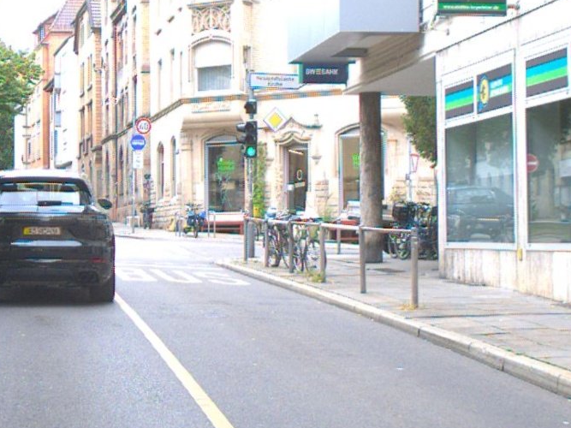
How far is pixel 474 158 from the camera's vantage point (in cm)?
2279

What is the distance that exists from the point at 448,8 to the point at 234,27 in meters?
33.4

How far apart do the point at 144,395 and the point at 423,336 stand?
18.6 ft

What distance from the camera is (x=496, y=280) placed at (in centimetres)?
2048

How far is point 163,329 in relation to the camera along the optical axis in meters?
14.3

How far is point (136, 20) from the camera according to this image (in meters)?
68.4

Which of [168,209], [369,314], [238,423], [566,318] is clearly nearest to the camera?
[238,423]

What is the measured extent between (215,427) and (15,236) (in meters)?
8.24

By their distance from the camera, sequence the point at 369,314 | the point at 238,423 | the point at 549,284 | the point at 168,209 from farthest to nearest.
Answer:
the point at 168,209
the point at 549,284
the point at 369,314
the point at 238,423

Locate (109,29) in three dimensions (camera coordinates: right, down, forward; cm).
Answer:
(-989, -995, 7748)

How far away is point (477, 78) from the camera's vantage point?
2118cm

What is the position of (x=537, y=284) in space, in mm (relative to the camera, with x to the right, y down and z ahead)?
(3300, 887, 19066)

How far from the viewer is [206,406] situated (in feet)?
31.1

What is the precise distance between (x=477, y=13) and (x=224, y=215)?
34.5 meters

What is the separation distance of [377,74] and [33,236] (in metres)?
11.6

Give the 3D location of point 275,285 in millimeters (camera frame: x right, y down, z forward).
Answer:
(-177, 1112, 22746)

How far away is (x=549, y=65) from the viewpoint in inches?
728

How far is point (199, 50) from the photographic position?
174 feet

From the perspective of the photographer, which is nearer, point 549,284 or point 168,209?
point 549,284

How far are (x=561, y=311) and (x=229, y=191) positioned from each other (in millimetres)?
40758

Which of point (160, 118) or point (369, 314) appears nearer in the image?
point (369, 314)

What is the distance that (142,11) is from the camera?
65.1 meters
